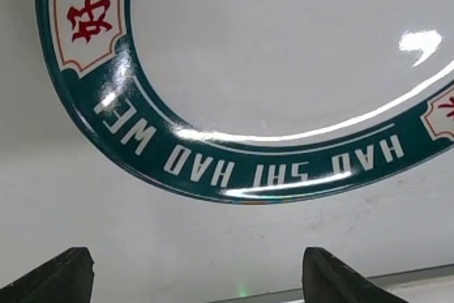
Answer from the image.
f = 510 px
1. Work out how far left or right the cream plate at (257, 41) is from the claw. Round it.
right 2 cm
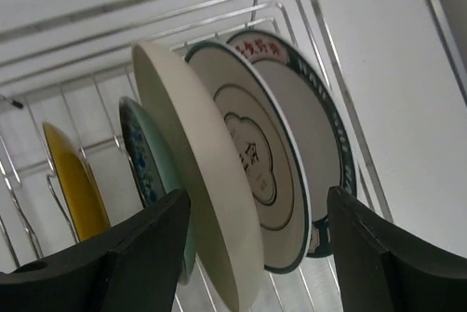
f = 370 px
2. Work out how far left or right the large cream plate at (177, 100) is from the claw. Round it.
left 4 cm
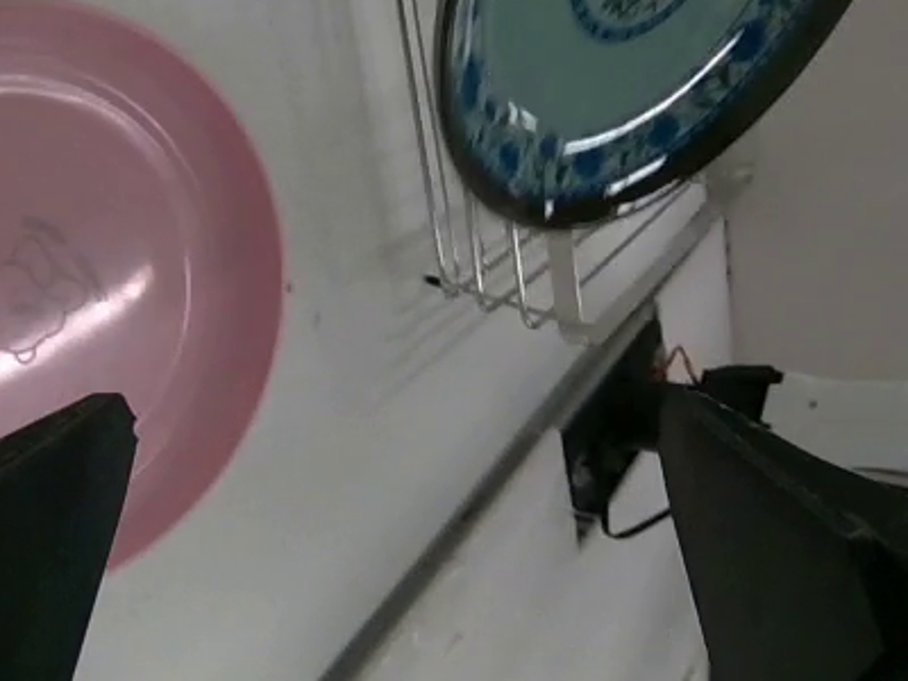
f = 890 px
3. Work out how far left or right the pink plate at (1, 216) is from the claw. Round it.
left 13 cm
